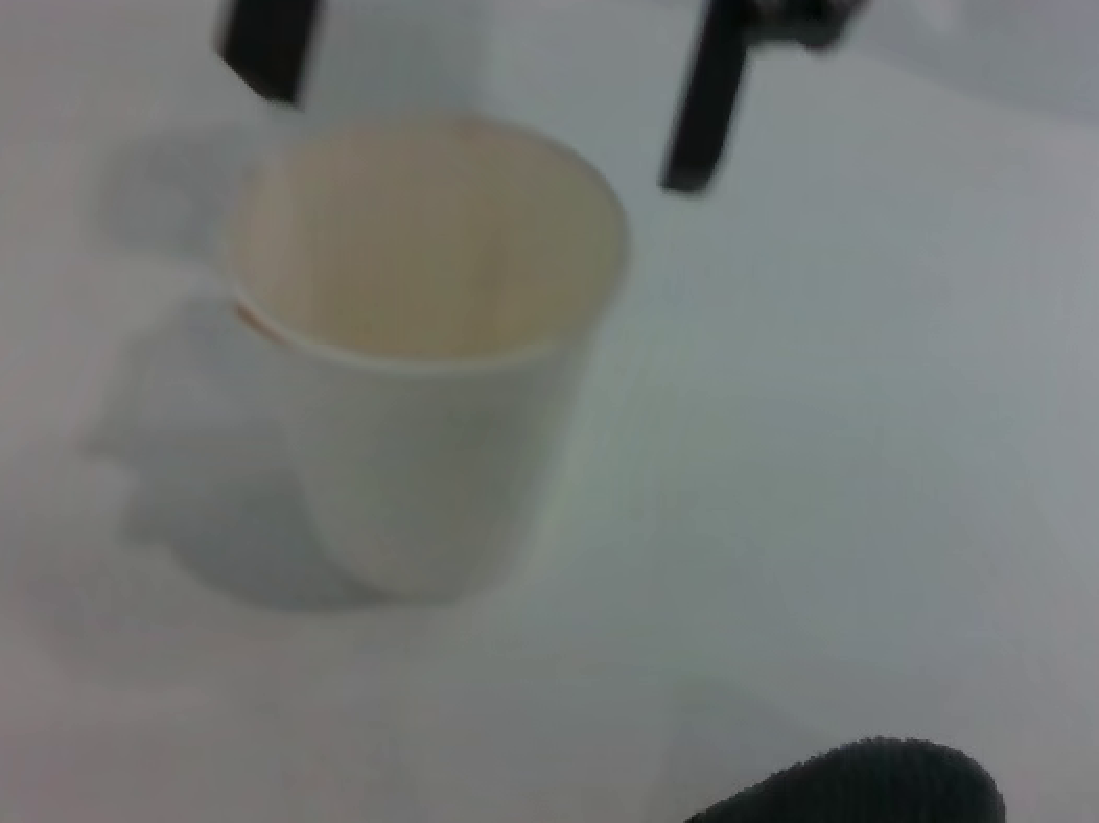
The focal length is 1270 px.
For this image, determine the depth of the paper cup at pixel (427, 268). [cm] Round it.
25 cm

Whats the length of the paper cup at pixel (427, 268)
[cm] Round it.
9 cm

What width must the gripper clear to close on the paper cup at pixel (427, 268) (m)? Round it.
0.06 m

